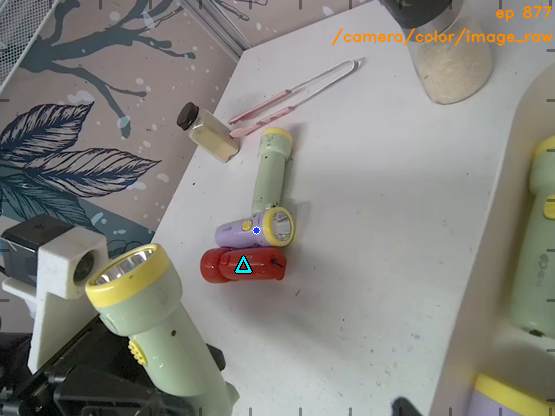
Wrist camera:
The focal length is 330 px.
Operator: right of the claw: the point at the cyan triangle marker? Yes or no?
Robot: No
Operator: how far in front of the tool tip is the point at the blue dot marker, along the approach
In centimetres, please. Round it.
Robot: About 29 centimeters.
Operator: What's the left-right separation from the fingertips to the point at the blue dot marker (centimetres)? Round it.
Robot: Estimate: 3 centimeters left.
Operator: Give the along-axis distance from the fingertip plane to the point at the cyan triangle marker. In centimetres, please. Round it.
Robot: 27 centimeters along the approach axis.
